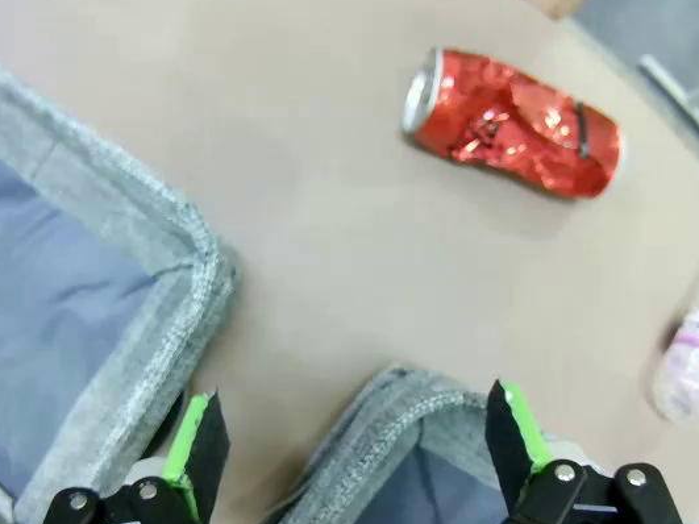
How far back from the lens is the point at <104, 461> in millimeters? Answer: 152mm.
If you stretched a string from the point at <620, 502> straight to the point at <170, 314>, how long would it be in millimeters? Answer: 209mm.
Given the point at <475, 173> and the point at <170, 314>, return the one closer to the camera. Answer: The point at <170, 314>.
